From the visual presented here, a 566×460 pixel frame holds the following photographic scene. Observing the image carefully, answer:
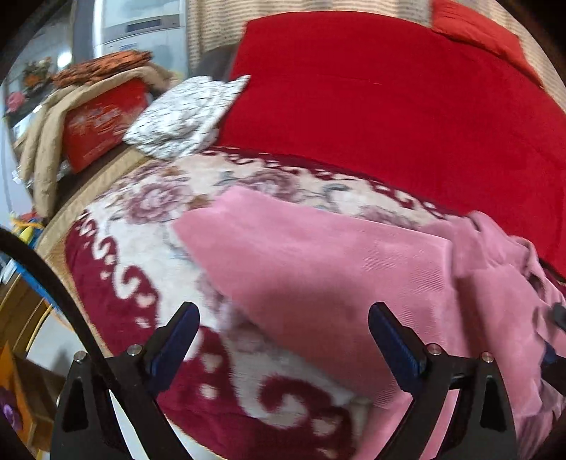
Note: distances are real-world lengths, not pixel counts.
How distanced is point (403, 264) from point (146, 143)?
1.972 feet

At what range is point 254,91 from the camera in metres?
0.499

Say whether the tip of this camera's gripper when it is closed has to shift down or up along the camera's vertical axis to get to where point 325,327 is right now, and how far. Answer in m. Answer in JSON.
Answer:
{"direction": "down", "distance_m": 0.029}

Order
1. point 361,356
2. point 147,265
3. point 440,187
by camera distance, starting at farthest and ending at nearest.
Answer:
point 440,187
point 147,265
point 361,356

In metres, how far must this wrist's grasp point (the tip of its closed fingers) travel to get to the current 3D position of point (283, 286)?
0.052

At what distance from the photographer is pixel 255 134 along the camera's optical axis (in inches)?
19.63

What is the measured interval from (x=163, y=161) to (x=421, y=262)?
1.809 ft

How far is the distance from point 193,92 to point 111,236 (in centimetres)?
49.1

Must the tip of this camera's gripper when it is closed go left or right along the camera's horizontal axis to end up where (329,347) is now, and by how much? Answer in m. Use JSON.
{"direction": "right", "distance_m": 0.036}

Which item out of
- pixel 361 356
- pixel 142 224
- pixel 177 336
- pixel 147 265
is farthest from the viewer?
pixel 142 224

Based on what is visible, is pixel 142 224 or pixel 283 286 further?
pixel 142 224

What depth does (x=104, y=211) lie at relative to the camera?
31.1 centimetres

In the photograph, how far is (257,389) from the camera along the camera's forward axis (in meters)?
0.142

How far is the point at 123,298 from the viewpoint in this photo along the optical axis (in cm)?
19.6

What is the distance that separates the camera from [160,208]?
309 millimetres

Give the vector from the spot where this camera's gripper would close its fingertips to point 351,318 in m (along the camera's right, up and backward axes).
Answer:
(0.053, -0.023, -0.024)

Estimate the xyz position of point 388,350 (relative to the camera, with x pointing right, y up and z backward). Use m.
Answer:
(0.049, -0.049, -0.083)

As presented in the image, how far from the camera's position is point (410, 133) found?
366 mm

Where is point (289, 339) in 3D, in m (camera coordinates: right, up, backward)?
(0.006, -0.077, -0.163)

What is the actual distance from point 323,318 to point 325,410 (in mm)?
77

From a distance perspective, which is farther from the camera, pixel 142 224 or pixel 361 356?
pixel 142 224

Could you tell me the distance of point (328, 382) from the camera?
14.3 centimetres

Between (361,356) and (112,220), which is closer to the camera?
(361,356)

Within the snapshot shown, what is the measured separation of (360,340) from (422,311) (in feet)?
0.191

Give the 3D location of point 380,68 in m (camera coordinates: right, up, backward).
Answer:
(0.238, 0.424, -0.358)

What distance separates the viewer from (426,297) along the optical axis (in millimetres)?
149

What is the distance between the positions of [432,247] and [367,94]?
409 millimetres
